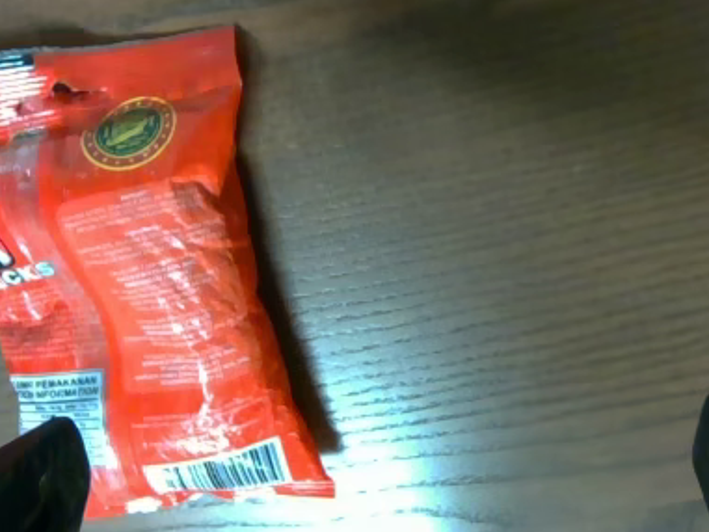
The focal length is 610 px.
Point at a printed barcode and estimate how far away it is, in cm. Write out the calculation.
Position in the image: (252, 467)
Opposite edges: (154, 487), (284, 459)
Size in pixels = √((284 − 154)² + (487 − 459)²) = 133 px
Actual size ≈ 4.2 cm
Depth = focal length × actual size ÷ size in pixels = 610 × 4.2 ÷ 133 = 19.3 cm
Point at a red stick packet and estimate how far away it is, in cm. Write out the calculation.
Position in the image: (69, 142)
Opposite edges: (47, 51), (147, 511)
Size in pixels = √((147 − 47)² + (511 − 51)²) = 471 px
Actual size ≈ 15.2 cm
Depth = focal length × actual size ÷ size in pixels = 610 × 15.2 ÷ 471 = 19.7 cm
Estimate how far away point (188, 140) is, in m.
0.180
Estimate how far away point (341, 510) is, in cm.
22.3
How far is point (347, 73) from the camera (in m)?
0.202
